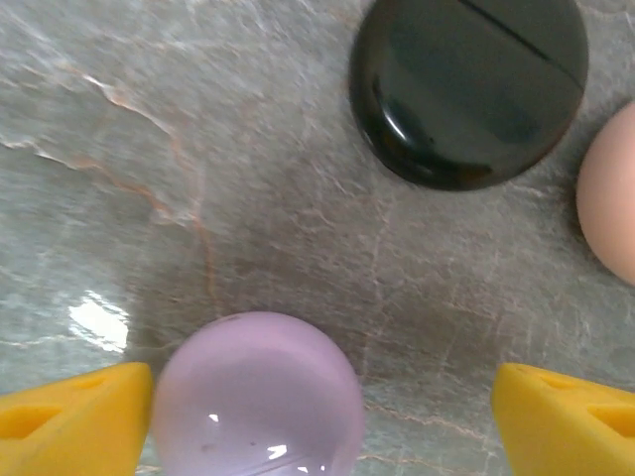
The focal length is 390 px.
Could you estimate how far the spot at column 434, row 323 is from the camera? Reply in plain English.
Answer:
The distance from the camera to the spot at column 434, row 323 is 10.2 cm.
Quick one: depth of the spot at column 584, row 232? Reply in plain English.
Answer:
The spot at column 584, row 232 appears at a camera distance of 9.3 cm.
Guess how far the lilac disc seen at column 259, row 398 is from the lens. Reply in plain English.
Answer:
The lilac disc seen at column 259, row 398 lies at roughly 8.3 cm from the camera.
The spot at column 516, row 117 and the black disc seen at column 466, row 89: distance? Reply in plain English.
Answer:
The distance separating the spot at column 516, row 117 and the black disc seen at column 466, row 89 is roughly 1.1 cm.
The pink disc seen at column 610, row 208 — depth? Reply in plain English.
Answer:
The pink disc seen at column 610, row 208 has a depth from the camera of 8.4 cm.
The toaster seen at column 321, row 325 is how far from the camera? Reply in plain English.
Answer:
No toaster in view, so I can't say.
Find the real distance, not the image one, between the spot at column 325, row 249 and the counter seen at column 120, row 149. Reply in plain English.
Answer:
From the spot at column 325, row 249 to the counter seen at column 120, row 149 it is 5.6 cm.
